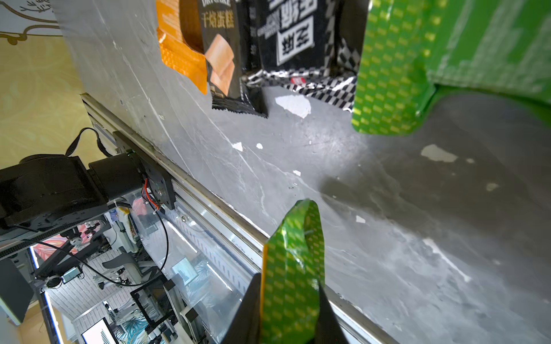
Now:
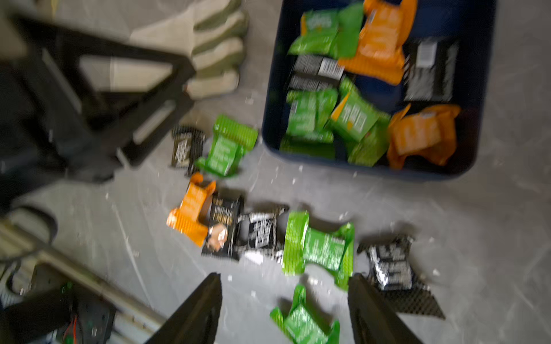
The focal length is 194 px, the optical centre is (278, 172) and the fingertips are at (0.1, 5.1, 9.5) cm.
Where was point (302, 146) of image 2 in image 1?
out of view
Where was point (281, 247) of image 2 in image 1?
[353, 65]
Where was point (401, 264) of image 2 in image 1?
out of view
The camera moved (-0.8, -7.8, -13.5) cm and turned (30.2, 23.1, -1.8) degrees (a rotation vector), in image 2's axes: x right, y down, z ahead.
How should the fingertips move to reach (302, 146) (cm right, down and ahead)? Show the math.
Same point in image 1: out of view, so can't triangulate
Depth ≈ 23.2 cm
Right of the camera ≈ 3.0 cm
Down from the camera ≈ -3.0 cm
From the fingertips = (right, down, depth) - fingertips = (3.0, -3.0, 23.2) - (0.1, 5.1, 9.5) = (2.9, -8.1, 13.7) cm
Would the fingertips close on that exact spot? no
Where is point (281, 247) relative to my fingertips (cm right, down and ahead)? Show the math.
Same point in image 1: (353, 65)
Lens distortion: small, but non-square pixels can throw off triangulation
Depth ≈ 22.8 cm
Right of the camera ≈ 0.4 cm
Down from the camera ≈ 8.3 cm
From the fingertips = (right, down, depth) - fingertips = (0.4, 8.3, 22.8) - (0.1, 5.1, 9.5) = (0.3, 3.2, 13.3) cm
Would the fingertips close on that exact spot? no
